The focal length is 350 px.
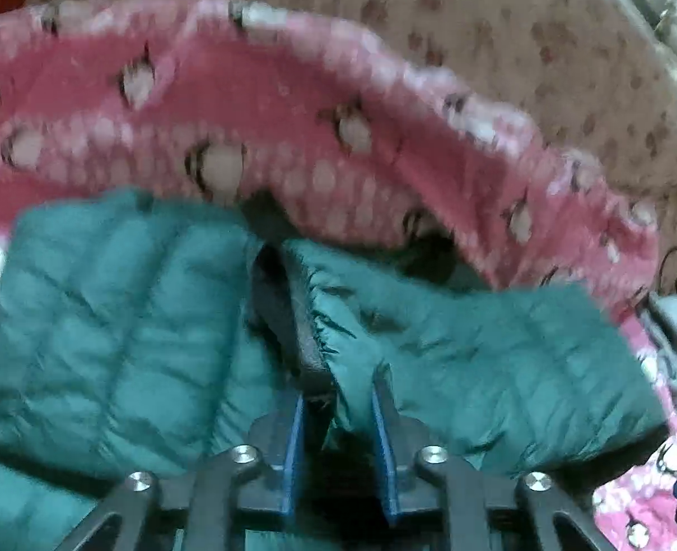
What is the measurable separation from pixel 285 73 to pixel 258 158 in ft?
0.239

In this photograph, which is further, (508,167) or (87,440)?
(508,167)

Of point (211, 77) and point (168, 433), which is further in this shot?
point (211, 77)

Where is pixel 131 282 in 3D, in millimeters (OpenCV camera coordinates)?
(-106, 2, 154)

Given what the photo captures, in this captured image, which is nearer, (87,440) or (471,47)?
(87,440)

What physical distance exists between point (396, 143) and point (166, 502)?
276 mm

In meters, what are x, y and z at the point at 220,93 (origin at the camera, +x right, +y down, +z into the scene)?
(-0.091, -0.144, 0.233)

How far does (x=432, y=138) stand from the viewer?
0.258m

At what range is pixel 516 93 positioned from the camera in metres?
0.293

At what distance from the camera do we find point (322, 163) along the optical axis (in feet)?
0.883

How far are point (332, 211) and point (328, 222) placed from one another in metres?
0.011

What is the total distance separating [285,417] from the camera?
3.54 inches

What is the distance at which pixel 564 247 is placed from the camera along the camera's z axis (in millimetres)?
337

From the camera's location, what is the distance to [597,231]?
35.0 cm

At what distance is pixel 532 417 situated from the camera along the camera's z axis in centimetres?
16.0

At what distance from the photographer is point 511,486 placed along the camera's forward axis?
2.46 inches

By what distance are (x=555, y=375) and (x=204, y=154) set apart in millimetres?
301

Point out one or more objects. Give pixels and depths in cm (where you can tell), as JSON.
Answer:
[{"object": "dark green quilted jacket", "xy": [116, 334], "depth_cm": 13.6}, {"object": "floral sheet", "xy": [508, 26]}, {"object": "pink penguin blanket", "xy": [283, 126], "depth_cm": 25.4}]
